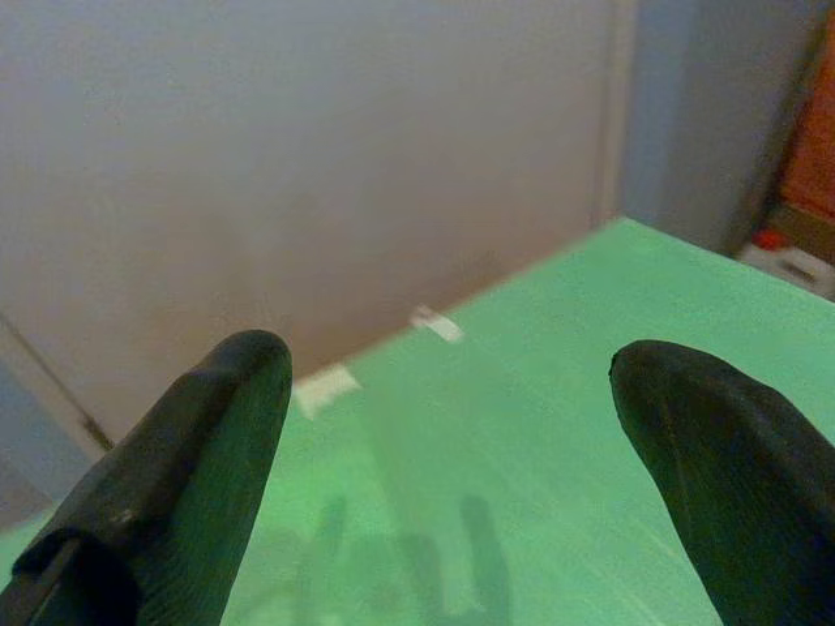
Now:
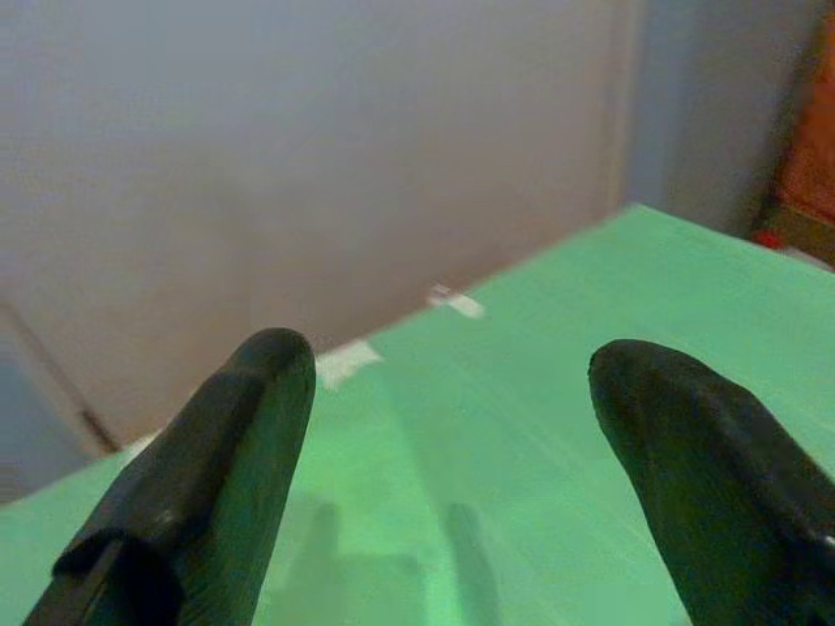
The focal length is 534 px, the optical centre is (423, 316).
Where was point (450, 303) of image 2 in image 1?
[431, 325]
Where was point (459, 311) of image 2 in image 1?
[439, 333]
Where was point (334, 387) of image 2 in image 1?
[311, 414]
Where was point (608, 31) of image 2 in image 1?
[603, 33]
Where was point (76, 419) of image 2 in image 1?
[79, 429]
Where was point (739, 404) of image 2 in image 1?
on the gripper
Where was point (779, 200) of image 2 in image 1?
[782, 198]
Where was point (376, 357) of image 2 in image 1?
[354, 383]
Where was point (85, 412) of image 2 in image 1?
[88, 423]
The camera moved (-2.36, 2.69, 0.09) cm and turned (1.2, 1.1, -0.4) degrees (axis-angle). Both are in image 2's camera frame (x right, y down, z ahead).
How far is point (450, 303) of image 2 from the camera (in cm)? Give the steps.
Match in image 1: (431, 325)
Lens distortion: small
Without the rotation = (431, 325) rotated by (-1.2, -1.1, 0.4) degrees = (421, 336)
Shift in y = 336 − 303 = 33 px
Pixels from centre = 336 − 316 = 20 px
Depth = (focal length × move down − pixels from centre × move ahead) ÷ shift = (534 × 2.69 − 20 × 0.09) ÷ 33 = (1436.46 − 1.8) ÷ 33 = 1434.66 ÷ 33 = 43.5 cm
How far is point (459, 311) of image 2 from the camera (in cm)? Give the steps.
Match in image 1: (439, 333)
Lens distortion: small
Without the rotation = (439, 333) rotated by (-1.2, -1.1, 0.4) degrees = (429, 344)
Shift in y = 344 − 311 = 33 px
Pixels from centre = 344 − 316 = 28 px
Depth = (focal length × move down − pixels from centre × move ahead) ÷ shift = (534 × 2.69 − 28 × 0.09) ÷ 33 = (1436.46 − 2.52) ÷ 33 = 1433.94 ÷ 33 = 43.5 cm
